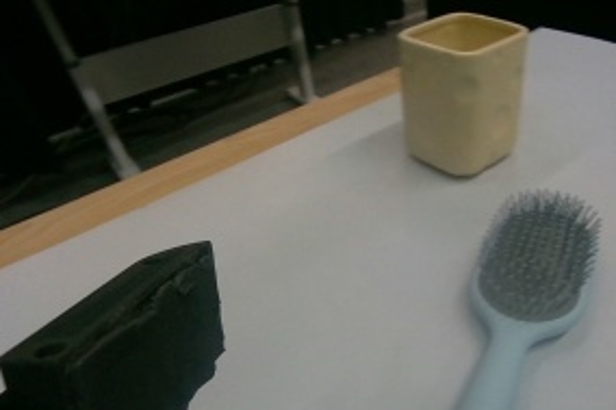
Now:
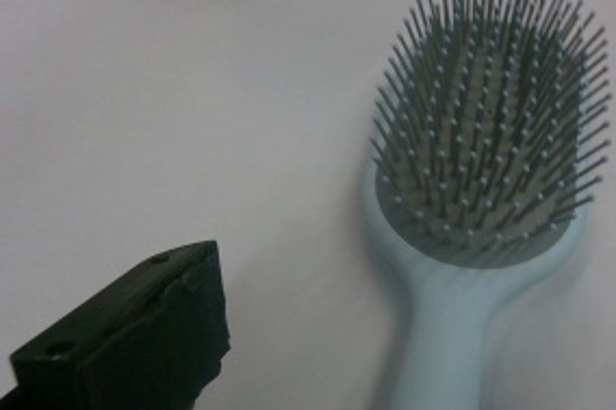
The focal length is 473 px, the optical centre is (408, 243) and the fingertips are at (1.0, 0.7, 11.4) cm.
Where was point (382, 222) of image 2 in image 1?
[479, 295]
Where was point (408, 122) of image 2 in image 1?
[498, 250]
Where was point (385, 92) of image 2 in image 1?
[486, 238]
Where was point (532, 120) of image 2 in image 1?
[559, 252]
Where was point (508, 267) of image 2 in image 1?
[540, 322]
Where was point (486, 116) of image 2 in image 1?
[536, 249]
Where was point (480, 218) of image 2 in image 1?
[528, 293]
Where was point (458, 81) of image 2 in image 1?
[522, 235]
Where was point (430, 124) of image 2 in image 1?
[508, 251]
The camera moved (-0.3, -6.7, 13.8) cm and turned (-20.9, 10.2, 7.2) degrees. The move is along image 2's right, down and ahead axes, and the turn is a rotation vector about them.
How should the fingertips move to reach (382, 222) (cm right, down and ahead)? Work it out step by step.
Match in image 1: (479, 295)
Lens distortion: small
Without the rotation = (479, 295) rotated by (20.9, -10.2, -7.2) degrees = (389, 116)
Shift in y = 116 − 222 = -106 px
Pixels from centre = 116 − 243 = -127 px
Depth = (focal length × move down − pixels from centre × move ahead) / shift = (473 × (-6.7) − (-127) × 13.8) / (-106) = (-3169.1 − (-1752.6)) / (-106) = -1416.5 / (-106) = 13.4 cm
Right of the camera = (x − centre x) × depth / focal length = (382 − 408) × 13.4 / 473 = -0.7 cm
Down from the camera = (y − centre y) × depth / focal length = (222 − 243) × 13.4 / 473 = -0.6 cm
Offset = (right, down, depth) − fingertips = (-0.7, -0.6, 13.4) − (1.0, 0.7, 11.4) = (-1.7, -1.3, 2.0) cm
Between the fingers? no
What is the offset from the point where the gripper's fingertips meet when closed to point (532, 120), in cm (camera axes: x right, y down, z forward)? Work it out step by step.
Match in image 1: (559, 252)
Lens distortion: small
Without the rotation = (559, 252) rotated by (20.9, -10.2, -7.2) degrees = (465, 61)
Shift in x = 465 − 532 = -67 px
Pixels from centre = 465 − 408 = 57 px
Depth = (focal length × move right − pixels from centre × move ahead) / shift = (473 × (-0.3) − 57 × 13.8) / (-67) = (-141.9 − 786.6) / (-67) = -928.5 / (-67) = 13.9 cm
Right of the camera = (x − centre x) × depth / focal length = (532 − 408) × 13.9 / 473 = 3.6 cm
Down from the camera = (y − centre y) × depth / focal length = (120 − 243) × 13.9 / 473 = -3.6 cm
Offset = (right, down, depth) − fingertips = (3.6, -3.6, 13.9) − (1.0, 0.7, 11.4) = (2.6, -4.3, 2.5) cm
Between the fingers? no
